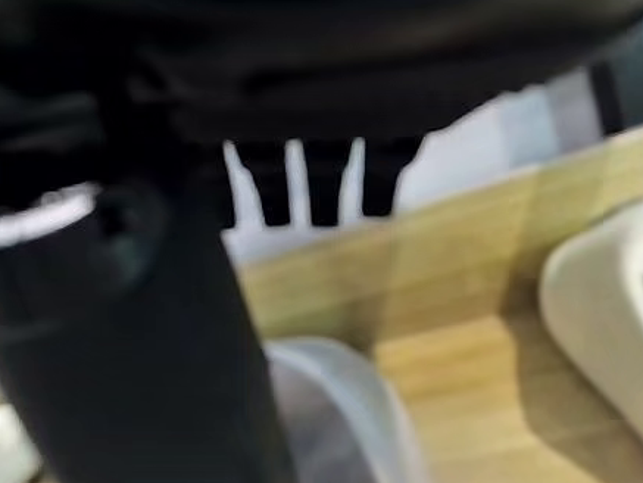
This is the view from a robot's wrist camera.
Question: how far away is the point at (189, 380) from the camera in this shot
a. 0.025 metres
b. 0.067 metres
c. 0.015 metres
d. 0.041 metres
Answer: b

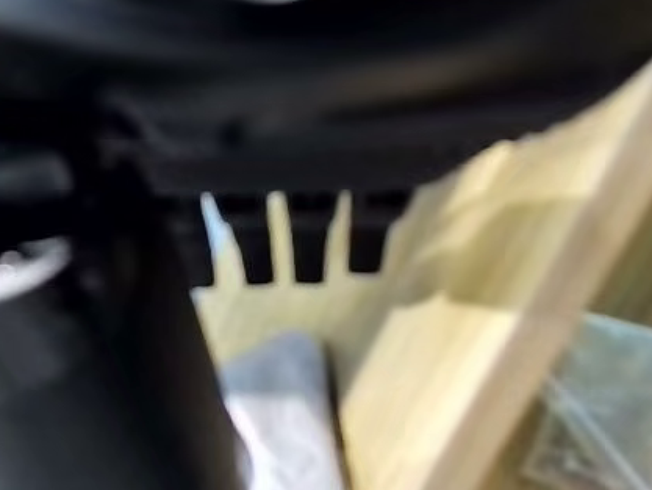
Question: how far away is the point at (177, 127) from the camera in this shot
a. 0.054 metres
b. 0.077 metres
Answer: a

